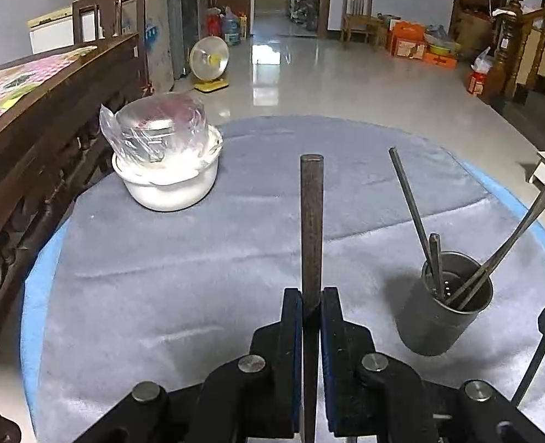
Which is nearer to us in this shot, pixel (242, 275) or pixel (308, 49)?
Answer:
pixel (242, 275)
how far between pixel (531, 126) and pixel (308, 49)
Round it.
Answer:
2.5m
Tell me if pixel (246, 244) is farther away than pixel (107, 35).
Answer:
no
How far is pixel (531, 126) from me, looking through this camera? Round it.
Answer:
2.1m
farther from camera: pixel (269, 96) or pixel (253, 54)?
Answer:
pixel (253, 54)
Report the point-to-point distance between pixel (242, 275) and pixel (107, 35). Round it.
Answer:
1.4m
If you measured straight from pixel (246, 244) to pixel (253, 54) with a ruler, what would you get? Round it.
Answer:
3.4m
